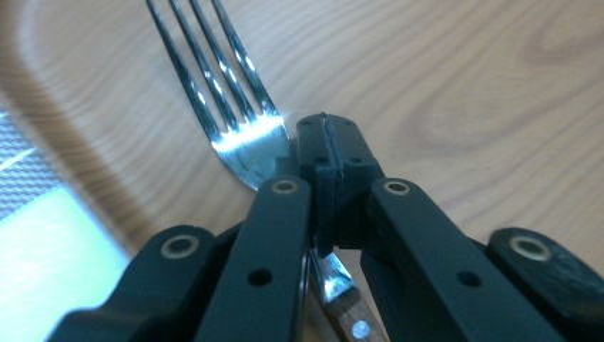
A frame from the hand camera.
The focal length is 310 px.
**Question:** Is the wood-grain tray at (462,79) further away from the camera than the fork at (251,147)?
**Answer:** yes

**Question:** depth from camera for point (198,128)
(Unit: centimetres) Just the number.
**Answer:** 9.9

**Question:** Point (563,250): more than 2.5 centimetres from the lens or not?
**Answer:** yes

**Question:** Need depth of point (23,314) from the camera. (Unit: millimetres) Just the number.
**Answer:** 91

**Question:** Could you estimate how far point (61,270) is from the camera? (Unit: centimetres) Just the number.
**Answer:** 9.4

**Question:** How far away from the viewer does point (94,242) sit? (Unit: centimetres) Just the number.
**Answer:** 9.6

